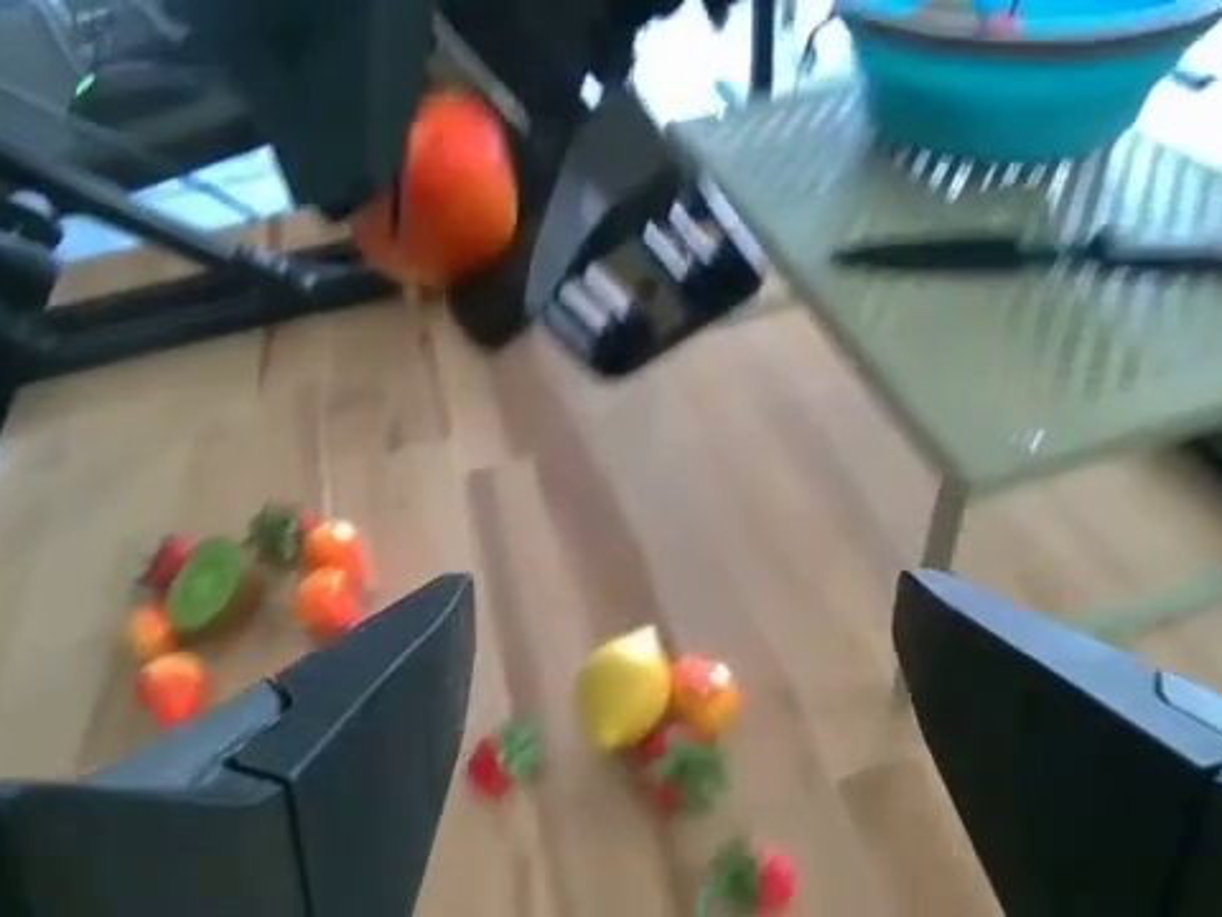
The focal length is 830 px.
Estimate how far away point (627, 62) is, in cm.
19.5
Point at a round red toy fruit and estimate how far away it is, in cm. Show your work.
Position in the image: (428, 240)
Edges: (399, 280), (498, 120)
Size in pixels = √((498 - 399)² + (280 - 120)²) = 188 px
Real size ≈ 3.1 cm
Distance = focal length · real size / size in pixels = 830 · 3.1 / 188 = 13.7 cm
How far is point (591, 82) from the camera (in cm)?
19.3
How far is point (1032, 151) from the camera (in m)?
0.398
